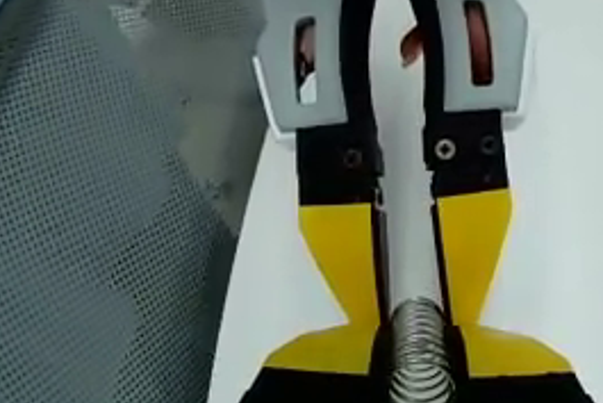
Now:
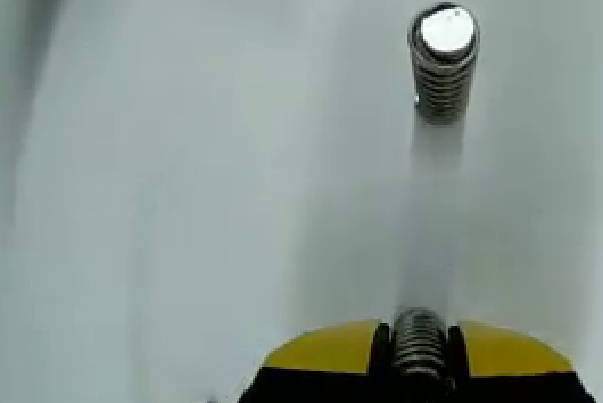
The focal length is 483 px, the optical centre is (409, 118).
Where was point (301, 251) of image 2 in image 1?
out of view
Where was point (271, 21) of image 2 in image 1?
out of view
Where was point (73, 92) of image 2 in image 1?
hidden
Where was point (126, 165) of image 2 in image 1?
[518, 317]
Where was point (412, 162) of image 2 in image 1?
out of view
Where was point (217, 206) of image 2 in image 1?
[595, 333]
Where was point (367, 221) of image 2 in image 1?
out of view
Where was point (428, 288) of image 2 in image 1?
out of view
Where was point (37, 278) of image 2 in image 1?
out of view
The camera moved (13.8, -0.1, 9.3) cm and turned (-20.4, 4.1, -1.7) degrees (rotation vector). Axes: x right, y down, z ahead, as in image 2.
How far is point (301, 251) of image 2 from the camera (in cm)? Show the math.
Match in image 1: out of view, so can't triangulate
Estimated depth ≈ 14.5 cm
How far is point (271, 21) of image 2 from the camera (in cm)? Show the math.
Match in image 1: out of view, so can't triangulate
Estimated depth ≈ 16.3 cm
